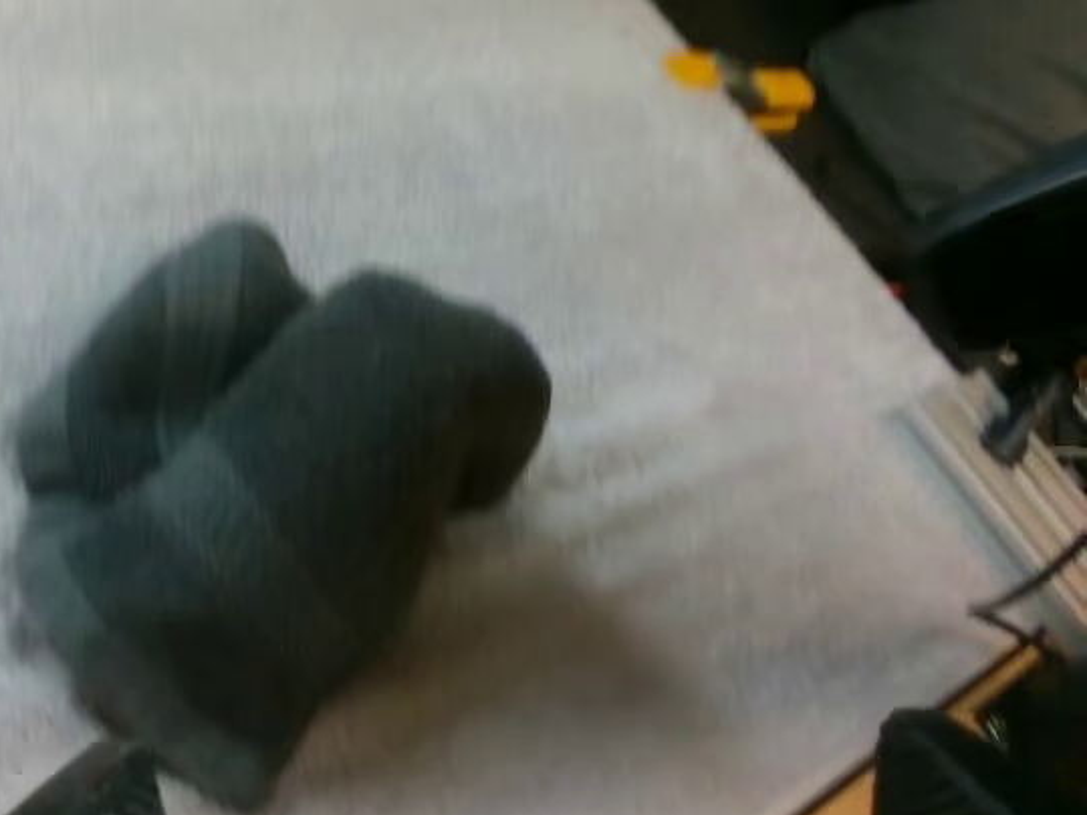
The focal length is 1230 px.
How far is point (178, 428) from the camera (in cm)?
40.6
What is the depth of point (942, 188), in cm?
128.1
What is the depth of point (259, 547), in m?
0.35
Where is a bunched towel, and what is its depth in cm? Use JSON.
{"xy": [271, 515], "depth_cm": 34.8}
